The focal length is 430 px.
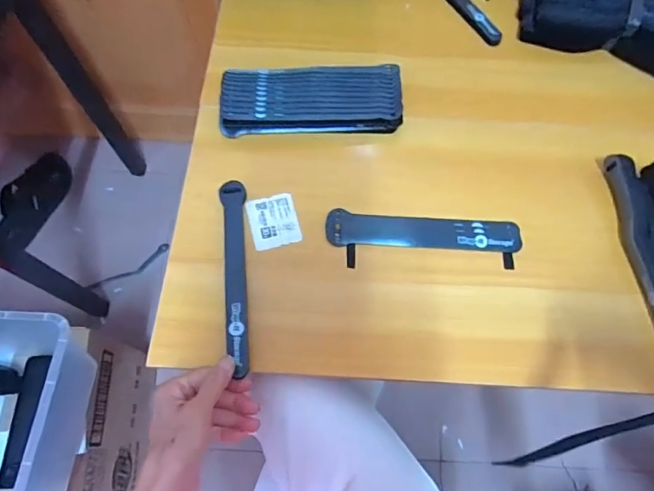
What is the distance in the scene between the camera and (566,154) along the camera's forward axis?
505 millimetres

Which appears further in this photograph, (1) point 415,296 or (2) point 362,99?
(2) point 362,99

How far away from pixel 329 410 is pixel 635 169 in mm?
405

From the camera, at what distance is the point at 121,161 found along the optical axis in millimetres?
1020

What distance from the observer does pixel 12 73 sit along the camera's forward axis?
91.1cm

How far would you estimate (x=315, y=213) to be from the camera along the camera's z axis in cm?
45.9

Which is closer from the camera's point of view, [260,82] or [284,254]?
[284,254]

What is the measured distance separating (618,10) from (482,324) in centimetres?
42.9

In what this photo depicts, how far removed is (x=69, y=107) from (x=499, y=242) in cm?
102.9

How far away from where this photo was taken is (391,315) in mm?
435

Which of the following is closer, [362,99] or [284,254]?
[284,254]

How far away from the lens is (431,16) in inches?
23.05

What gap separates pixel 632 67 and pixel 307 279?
0.499 meters

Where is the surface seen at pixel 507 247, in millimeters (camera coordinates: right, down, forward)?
(186, 2, 448)

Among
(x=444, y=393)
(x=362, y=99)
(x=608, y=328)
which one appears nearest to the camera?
(x=608, y=328)

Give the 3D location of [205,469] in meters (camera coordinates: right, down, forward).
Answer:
(-0.201, 0.373, 0.722)

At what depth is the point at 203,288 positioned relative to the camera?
454 mm

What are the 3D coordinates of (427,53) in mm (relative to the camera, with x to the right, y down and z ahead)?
(139, -267, 602)

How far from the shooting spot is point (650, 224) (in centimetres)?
43.5

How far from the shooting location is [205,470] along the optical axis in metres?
0.721

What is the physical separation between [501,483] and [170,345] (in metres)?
0.720

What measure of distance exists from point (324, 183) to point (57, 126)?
2.845 feet

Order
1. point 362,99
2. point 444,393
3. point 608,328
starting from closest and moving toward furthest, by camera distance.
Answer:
point 608,328
point 362,99
point 444,393
